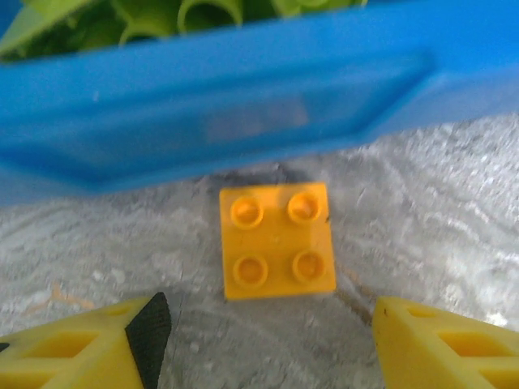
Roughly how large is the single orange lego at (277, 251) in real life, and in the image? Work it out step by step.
Physical size ≈ 3.1 cm
Edges: (273, 185), (280, 296)
Size in the image = √((280 − 273)² + (296 − 185)²) = 111 px
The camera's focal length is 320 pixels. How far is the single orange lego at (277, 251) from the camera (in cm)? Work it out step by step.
Depth = focal length × physical size / size in the image = 320 × 3.1 / 111 = 8.9 cm
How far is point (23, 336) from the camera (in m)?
0.066
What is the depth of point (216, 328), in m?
0.096
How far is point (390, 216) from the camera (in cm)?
10.2
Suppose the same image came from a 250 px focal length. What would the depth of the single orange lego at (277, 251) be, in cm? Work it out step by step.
Depth = focal length × physical size / size in the image = 250 × 3.1 / 111 = 7.0 cm
